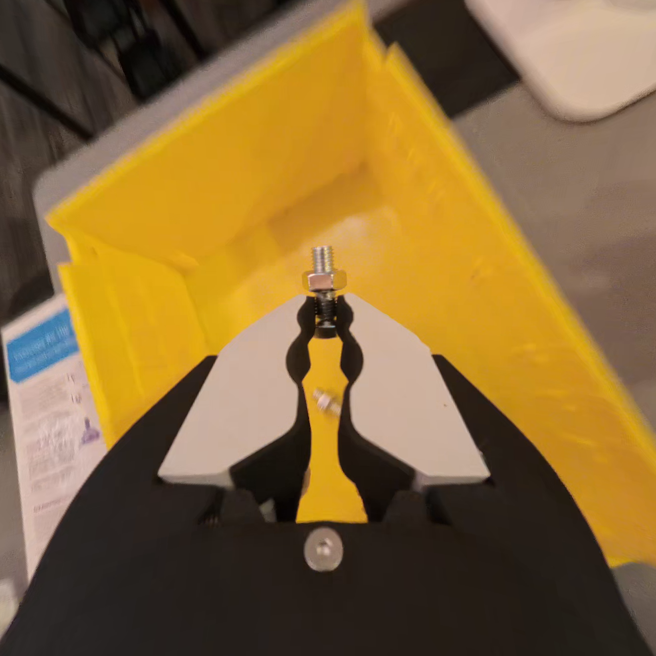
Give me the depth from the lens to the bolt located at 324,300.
The depth is 13.0 cm.
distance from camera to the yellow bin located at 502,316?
Roughly 16.1 cm from the viewpoint.
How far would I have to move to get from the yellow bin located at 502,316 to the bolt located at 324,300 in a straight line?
Close to 9.4 cm.
